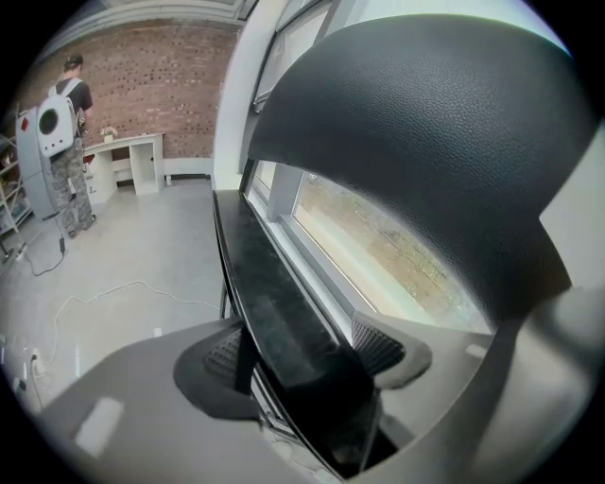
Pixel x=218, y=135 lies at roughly 96 centimeters from the camera.
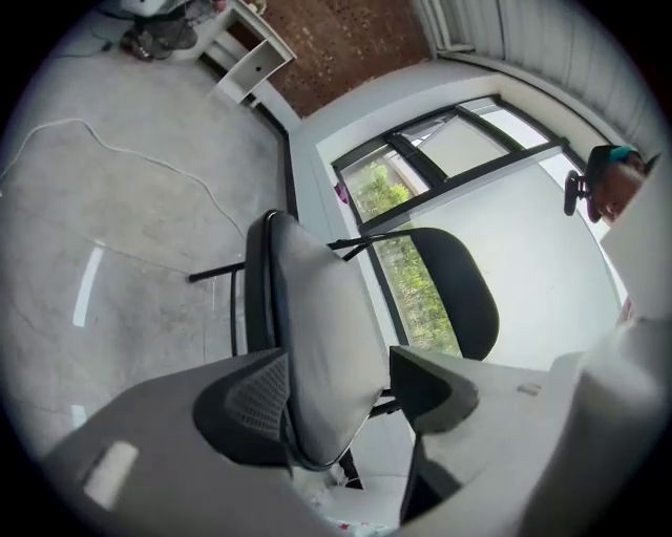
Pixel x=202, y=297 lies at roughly 41 centimeters from the camera.
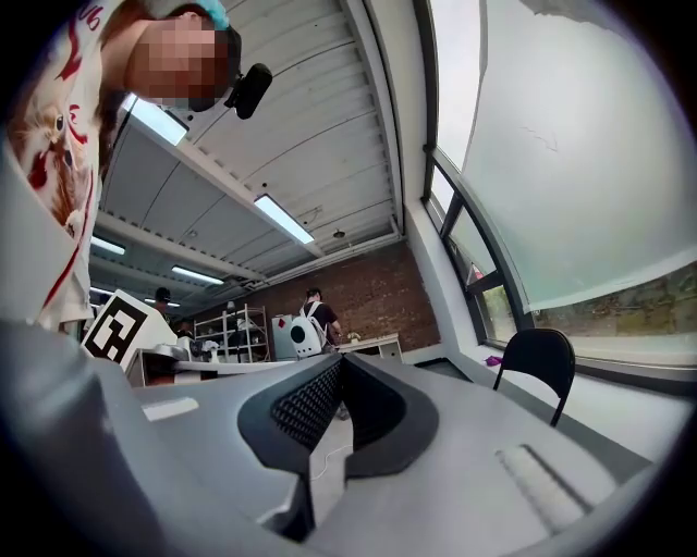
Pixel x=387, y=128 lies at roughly 127 centimeters from the camera.
